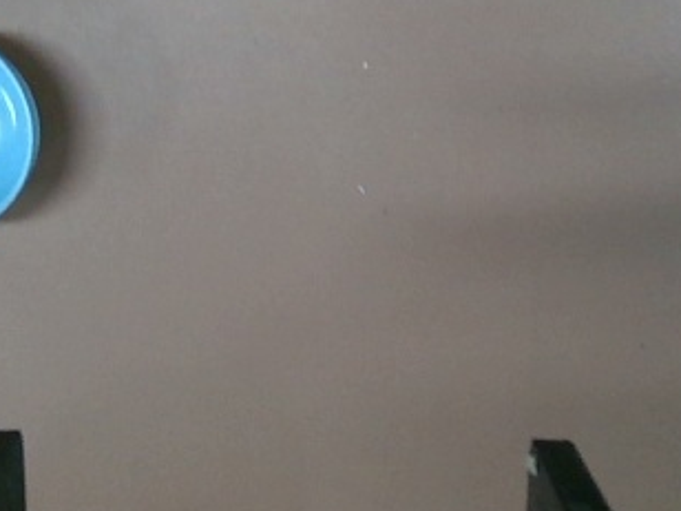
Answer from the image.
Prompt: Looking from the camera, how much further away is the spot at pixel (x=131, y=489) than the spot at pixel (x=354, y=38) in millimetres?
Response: 86 mm.

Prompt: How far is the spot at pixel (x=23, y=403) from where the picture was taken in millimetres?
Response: 644 mm.

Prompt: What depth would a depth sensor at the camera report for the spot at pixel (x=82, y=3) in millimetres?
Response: 573 mm.

